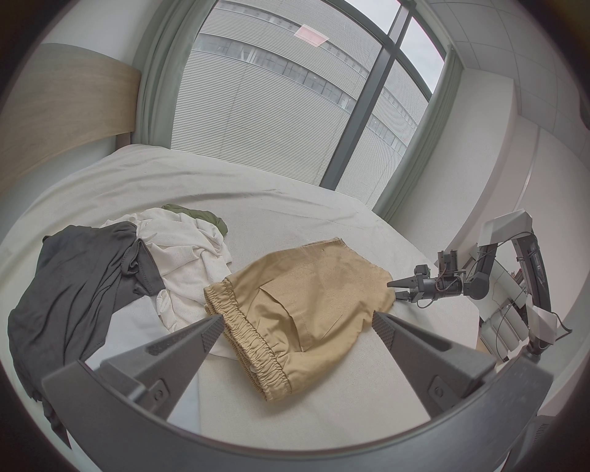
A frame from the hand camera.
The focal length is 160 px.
Operator: Estimate the distance between the camera and the spot at (367, 113).
Robot: That's 1038 millimeters.
Operator: Compare the depth of the spot at (437, 218) and the spot at (160, 315); which is closer to the camera?
Robot: Going with the spot at (160, 315).
Operator: The spot at (407, 140) nearer to the lens than the spot at (342, 298)?
Robot: no
Operator: So is the spot at (326, 265) further from the camera than 200 millimeters, would you say?
Robot: yes
Operator: depth from camera for the spot at (412, 176)
Robot: That's 1504 millimeters.
Operator: Now find how far the spot at (412, 176) is from the spot at (342, 298).
Robot: approx 1927 millimeters
